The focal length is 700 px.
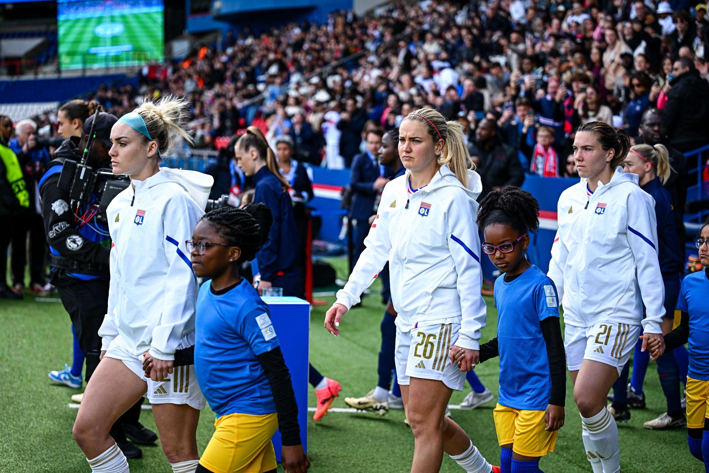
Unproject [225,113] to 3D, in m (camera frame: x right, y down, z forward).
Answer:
(-3.53, -3.36, 19.09)

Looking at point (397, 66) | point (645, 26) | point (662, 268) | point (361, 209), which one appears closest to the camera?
point (662, 268)

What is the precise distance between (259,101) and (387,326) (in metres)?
17.7

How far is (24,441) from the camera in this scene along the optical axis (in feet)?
14.3

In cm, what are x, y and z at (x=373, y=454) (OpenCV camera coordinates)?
(12, 136, 434)

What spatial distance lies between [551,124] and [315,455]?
6779mm

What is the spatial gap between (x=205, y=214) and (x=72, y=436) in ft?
8.03

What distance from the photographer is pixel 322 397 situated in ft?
15.6

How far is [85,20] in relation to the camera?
33.5 metres

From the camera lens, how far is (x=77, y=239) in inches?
154

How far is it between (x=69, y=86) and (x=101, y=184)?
31221 mm

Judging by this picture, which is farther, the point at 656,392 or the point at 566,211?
the point at 656,392

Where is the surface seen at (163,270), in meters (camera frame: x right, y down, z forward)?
(-0.84, 0.15, 3.06)

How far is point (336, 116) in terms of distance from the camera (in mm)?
14742

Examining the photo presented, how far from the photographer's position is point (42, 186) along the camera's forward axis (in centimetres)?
409

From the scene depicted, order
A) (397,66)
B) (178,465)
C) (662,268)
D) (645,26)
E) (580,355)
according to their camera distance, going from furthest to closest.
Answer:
(397,66)
(645,26)
(662,268)
(580,355)
(178,465)

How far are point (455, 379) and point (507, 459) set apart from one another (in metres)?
0.41

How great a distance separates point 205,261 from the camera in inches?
108

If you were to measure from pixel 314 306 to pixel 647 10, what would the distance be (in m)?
7.15

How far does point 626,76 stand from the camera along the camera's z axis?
9.19 meters

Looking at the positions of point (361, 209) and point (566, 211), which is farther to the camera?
point (361, 209)

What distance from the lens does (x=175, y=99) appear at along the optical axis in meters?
3.56

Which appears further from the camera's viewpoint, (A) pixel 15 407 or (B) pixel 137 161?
(A) pixel 15 407
